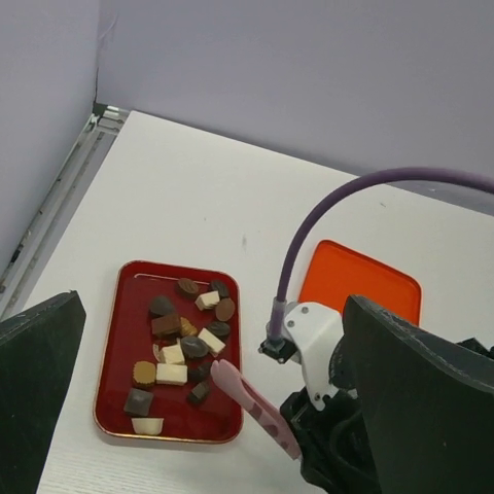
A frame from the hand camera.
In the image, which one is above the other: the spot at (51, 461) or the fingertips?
The fingertips.
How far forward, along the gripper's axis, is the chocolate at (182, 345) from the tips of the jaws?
Approximately 7.0 in.
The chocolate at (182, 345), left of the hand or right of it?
Left.
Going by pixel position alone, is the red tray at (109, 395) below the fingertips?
Yes.
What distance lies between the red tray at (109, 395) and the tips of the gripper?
Approximately 16.1 in.
